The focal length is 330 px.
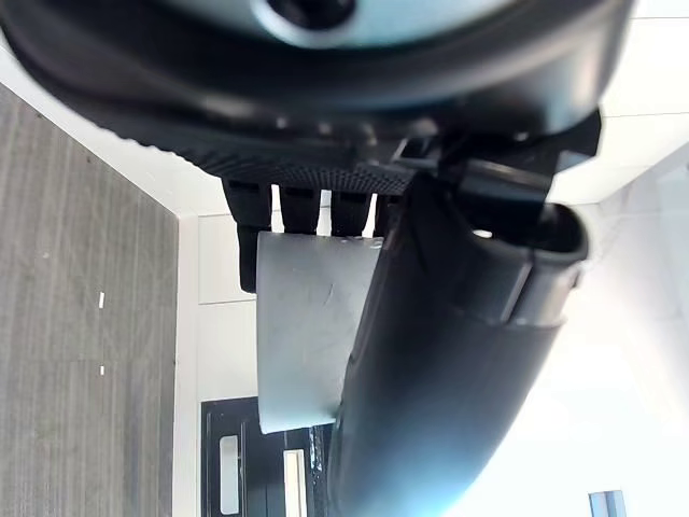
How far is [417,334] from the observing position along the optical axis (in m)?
0.062

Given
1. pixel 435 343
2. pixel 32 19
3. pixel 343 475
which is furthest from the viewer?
pixel 343 475

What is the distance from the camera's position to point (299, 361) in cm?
10.9

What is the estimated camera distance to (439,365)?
6.2 cm

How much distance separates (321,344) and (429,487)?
51 millimetres

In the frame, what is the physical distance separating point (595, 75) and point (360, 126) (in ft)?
0.114

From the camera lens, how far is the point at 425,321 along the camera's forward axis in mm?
60

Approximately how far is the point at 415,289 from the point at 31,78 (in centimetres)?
7.0

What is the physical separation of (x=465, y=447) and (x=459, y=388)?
0.69 inches

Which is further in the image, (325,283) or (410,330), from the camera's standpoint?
(325,283)

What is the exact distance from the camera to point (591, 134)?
2.23 inches

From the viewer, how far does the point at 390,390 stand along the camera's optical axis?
0.225 ft

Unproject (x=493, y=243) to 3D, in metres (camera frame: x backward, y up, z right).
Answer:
(-0.053, 0.004, 0.022)

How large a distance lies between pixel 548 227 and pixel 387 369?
0.136 ft

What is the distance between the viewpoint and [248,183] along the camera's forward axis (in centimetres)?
9.8

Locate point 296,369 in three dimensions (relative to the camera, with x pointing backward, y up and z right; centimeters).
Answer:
(-10.8, -3.3, -2.1)

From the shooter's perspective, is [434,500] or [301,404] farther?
[301,404]

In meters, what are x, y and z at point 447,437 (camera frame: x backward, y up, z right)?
(-0.070, -0.035, 0.019)

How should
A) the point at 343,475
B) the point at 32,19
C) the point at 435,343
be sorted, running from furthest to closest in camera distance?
the point at 343,475 > the point at 435,343 > the point at 32,19

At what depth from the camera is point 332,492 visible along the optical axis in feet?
0.306

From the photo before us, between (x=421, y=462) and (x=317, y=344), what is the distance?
49 millimetres

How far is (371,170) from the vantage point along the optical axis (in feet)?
0.226

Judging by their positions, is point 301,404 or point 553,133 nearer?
point 553,133
